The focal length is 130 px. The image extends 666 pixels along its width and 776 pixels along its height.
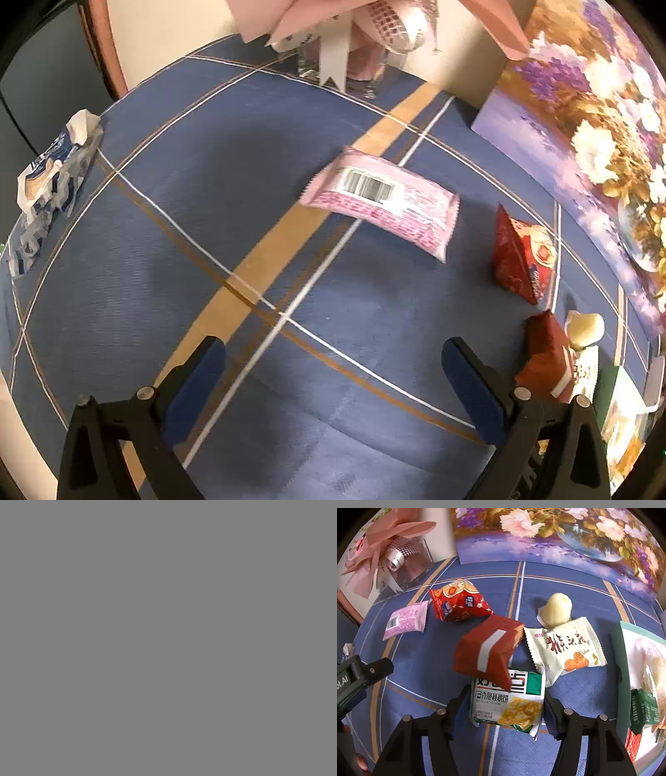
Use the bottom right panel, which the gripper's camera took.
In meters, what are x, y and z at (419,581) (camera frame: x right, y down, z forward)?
(-0.231, -0.197, 0.248)

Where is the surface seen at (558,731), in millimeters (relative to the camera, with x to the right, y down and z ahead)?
(34, 48, 61)

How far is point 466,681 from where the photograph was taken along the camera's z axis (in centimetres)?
13.1

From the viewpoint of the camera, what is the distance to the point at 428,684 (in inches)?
5.24

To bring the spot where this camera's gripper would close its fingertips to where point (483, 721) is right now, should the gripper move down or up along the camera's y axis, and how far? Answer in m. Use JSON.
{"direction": "down", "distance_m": 0.020}

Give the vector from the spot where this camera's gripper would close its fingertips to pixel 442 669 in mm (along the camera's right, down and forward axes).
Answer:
(-75, -17, 10)

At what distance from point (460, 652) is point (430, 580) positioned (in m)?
0.271

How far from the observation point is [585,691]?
0.368ft

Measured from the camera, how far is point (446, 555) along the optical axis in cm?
28.0

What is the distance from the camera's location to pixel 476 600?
0.139 m

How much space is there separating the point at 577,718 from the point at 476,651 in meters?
0.090

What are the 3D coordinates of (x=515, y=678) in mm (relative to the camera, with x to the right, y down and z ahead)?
(9, 20, 100)

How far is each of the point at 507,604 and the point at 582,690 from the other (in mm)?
146

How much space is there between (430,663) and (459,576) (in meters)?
0.193

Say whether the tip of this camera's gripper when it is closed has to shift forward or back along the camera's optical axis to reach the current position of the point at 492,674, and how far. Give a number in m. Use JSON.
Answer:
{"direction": "back", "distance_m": 0.032}

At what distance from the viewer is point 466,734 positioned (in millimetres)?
107

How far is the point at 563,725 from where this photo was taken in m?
0.064

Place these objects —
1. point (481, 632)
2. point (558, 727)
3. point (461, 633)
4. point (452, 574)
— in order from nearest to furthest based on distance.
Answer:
point (558, 727) → point (481, 632) → point (461, 633) → point (452, 574)

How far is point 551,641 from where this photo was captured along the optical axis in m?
0.119

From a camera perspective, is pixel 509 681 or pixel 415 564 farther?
pixel 415 564

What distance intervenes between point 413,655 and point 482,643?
5.04 inches

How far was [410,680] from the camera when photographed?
0.451 ft

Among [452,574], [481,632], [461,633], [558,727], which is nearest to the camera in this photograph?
[558,727]

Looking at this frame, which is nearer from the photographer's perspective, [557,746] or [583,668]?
[557,746]

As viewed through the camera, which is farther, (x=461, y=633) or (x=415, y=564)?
(x=415, y=564)

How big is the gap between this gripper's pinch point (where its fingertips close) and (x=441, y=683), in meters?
0.073

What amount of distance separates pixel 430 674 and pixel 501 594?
153 millimetres
